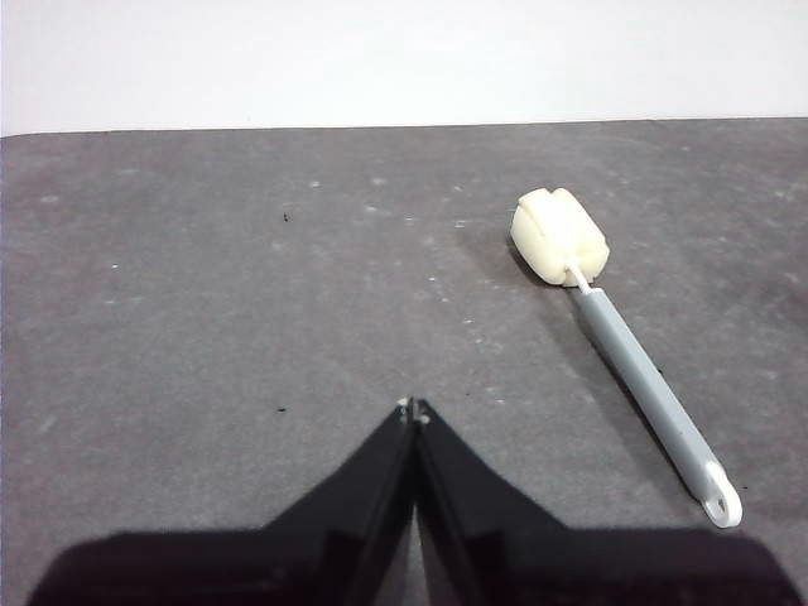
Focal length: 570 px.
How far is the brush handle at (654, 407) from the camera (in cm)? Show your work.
Actual size: about 1.8 cm
Edge pixels: (644, 414), (674, 395)
Apparent size = sqrt((674 - 644)^2 + (414 - 395)^2) = 36 px
Distance from the camera = focal length * actual size / apparent size = 570 * 1.8 / 36 = 28.5 cm
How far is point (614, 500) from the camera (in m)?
0.258
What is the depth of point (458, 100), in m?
0.748
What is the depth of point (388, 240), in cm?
47.6
